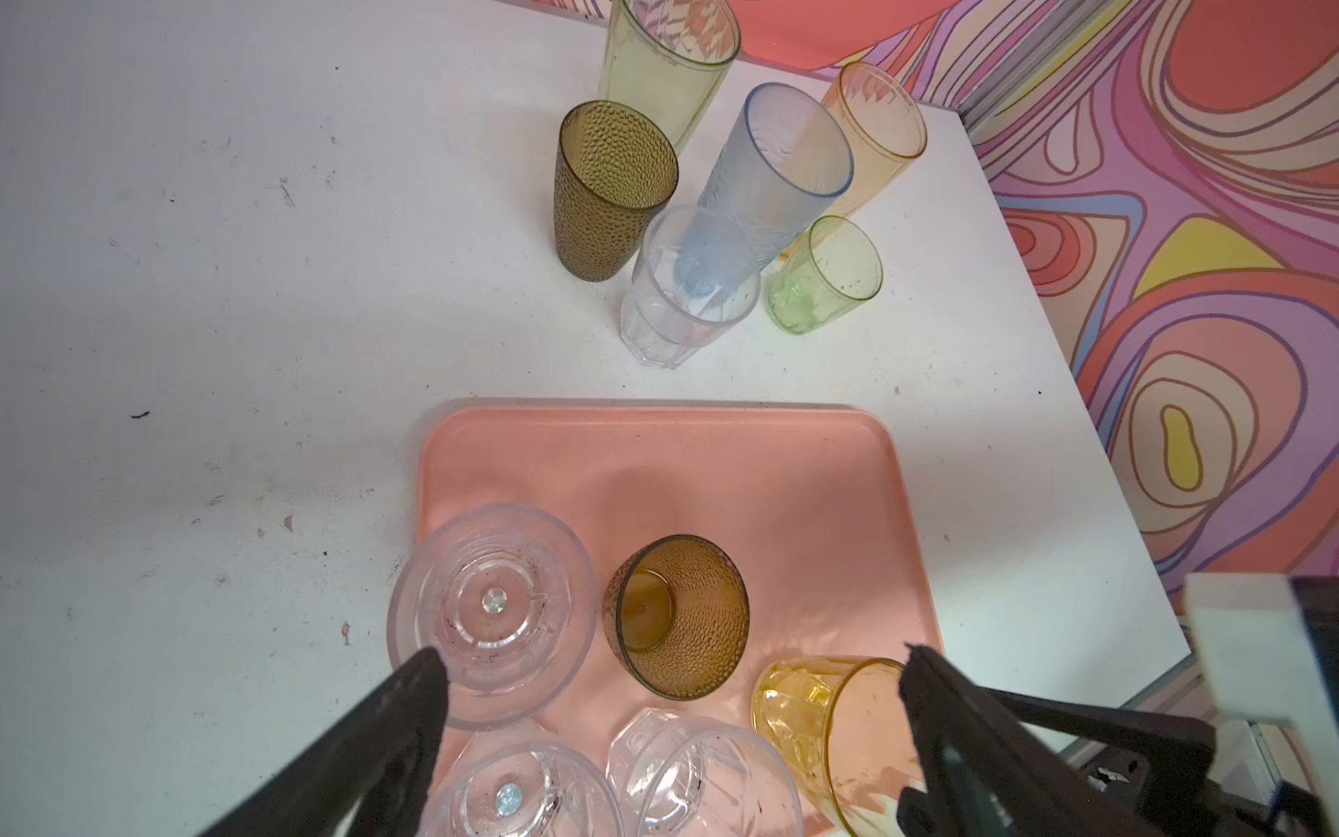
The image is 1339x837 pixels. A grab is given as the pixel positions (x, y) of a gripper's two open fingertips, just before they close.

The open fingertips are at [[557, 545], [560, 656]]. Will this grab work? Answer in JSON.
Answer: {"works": false, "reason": "too_narrow"}

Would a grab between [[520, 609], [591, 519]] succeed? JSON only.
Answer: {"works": true}

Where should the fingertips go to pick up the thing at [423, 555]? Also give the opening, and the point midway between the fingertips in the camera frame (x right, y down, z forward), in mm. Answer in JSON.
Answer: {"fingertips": [[515, 572], [540, 496]], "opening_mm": 37, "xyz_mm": [-75, 59, 241]}

